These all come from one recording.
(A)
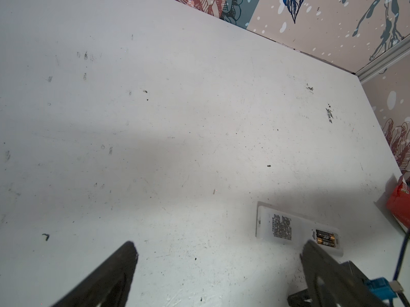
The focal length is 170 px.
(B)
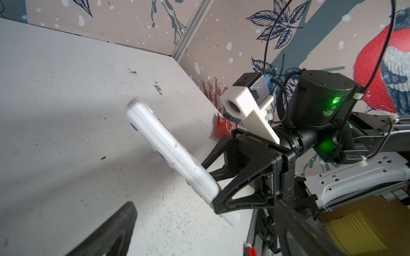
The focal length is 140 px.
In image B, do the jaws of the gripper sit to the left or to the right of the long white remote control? right
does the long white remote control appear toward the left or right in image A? right
